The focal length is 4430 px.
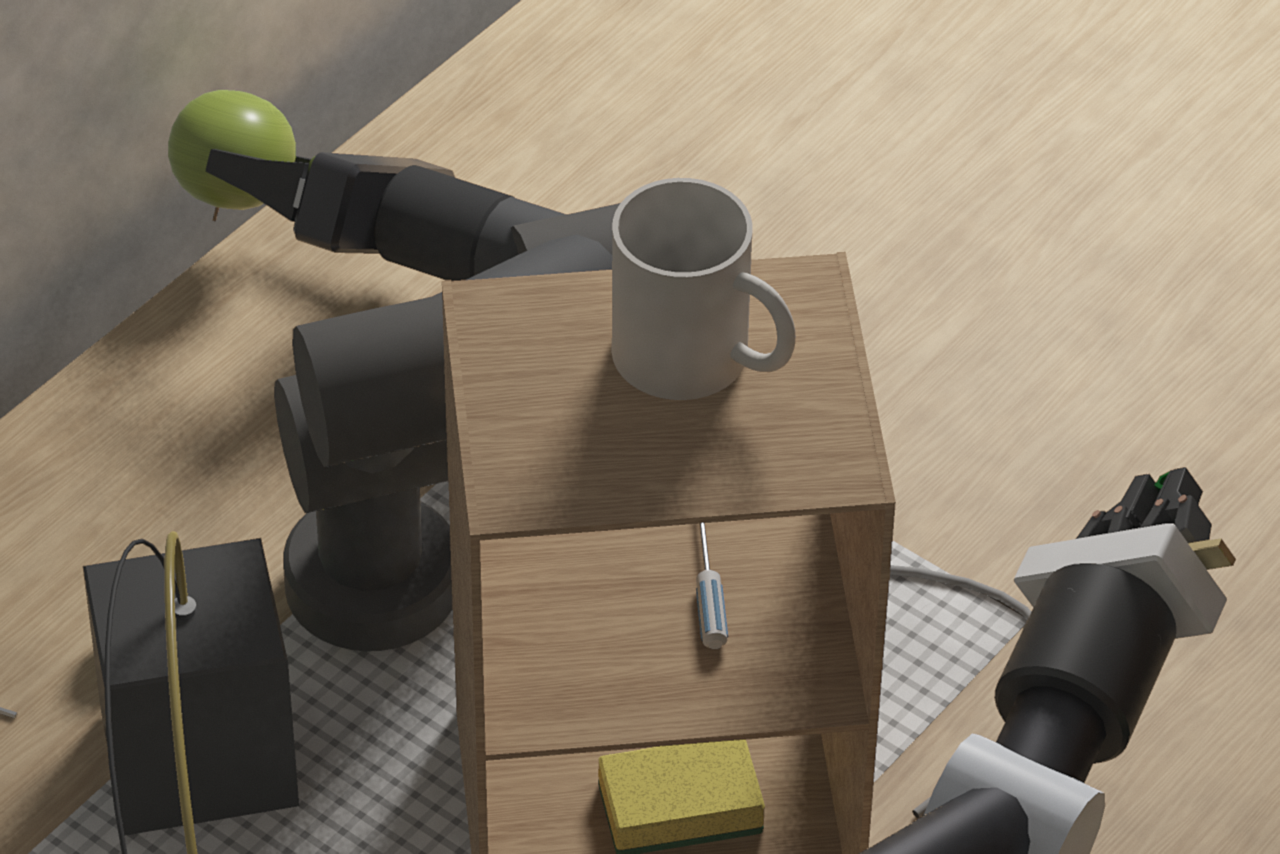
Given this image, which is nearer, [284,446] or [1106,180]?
[284,446]

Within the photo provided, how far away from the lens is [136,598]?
259.8cm

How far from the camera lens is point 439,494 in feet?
9.333

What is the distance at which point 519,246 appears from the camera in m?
2.798

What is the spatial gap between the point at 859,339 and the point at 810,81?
2.364ft

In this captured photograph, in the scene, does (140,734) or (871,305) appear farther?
(871,305)

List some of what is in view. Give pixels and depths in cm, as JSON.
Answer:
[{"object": "sponge", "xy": [680, 796], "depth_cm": 264.1}, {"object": "mug", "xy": [688, 291], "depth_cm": 232.6}]

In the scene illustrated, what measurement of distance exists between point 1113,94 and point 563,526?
91.1 cm

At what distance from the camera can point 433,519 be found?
278.4 centimetres

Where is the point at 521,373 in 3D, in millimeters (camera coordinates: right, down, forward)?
(-64, -29, 2399)

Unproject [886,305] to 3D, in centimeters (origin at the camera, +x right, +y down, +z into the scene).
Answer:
(16.5, -8.1, 296.4)

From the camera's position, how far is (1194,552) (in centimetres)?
230.3

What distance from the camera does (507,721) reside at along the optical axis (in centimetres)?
247.4

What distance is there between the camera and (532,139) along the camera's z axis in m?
3.069

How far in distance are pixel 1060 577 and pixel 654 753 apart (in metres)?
0.432

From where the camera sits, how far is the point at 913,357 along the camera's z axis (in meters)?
2.932

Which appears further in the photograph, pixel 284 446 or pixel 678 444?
pixel 284 446

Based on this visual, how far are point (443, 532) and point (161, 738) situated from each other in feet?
0.874
